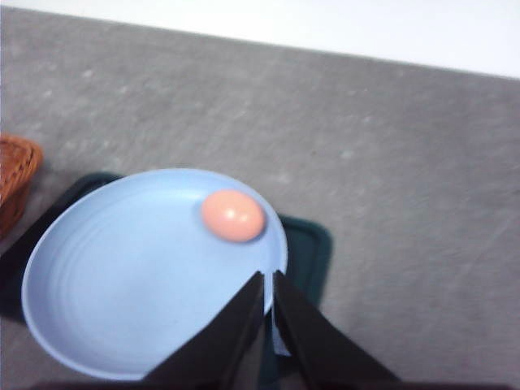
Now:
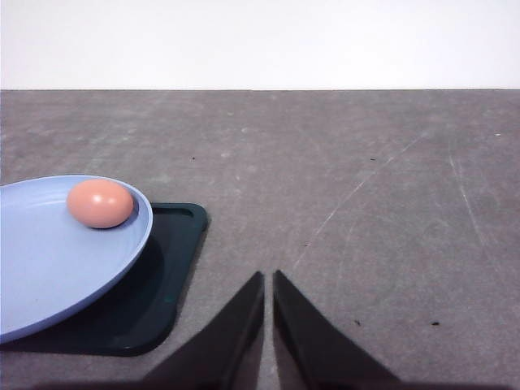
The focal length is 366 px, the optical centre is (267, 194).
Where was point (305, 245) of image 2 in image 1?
[438, 305]
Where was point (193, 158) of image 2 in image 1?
[313, 153]
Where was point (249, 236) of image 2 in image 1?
[376, 277]
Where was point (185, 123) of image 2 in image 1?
[302, 99]
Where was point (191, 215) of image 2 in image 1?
[314, 238]
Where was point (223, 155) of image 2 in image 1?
[345, 155]
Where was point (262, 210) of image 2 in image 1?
[390, 243]
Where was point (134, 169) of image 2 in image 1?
[253, 159]
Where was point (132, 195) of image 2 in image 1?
[263, 211]
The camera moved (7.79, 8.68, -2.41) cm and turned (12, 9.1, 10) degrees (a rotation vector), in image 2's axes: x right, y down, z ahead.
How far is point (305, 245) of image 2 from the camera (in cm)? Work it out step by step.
Same point in image 1: (438, 305)
Lens distortion: small
With the camera's turn undone = (438, 305) rotated by (-12, -9.1, -10) degrees = (405, 357)
Shift in y = 357 - 245 = 112 px
Pixels from centre = 357 - 194 = 163 px
Depth = (focal length × move down - pixels from centre × move ahead) / shift = (366 × 8.68 - 163 × (-2.41)) / 112 = (3176.88 - (-392.83)) / 112 = 3569.71 / 112 = 31.9 cm
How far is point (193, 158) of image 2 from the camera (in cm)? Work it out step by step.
Same point in image 1: (313, 153)
Lens distortion: small
With the camera's turn undone = (313, 153) rotated by (-12, -9.1, -10) degrees = (254, 227)
Shift in y = 227 - 158 = 69 px
Pixels from centre = 227 - 194 = 33 px
Depth = (focal length × move down - pixels from centre × move ahead) / shift = (366 × 8.68 - 33 × (-2.41)) / 69 = (3176.88 - (-79.53)) / 69 = 3256.41 / 69 = 47.2 cm
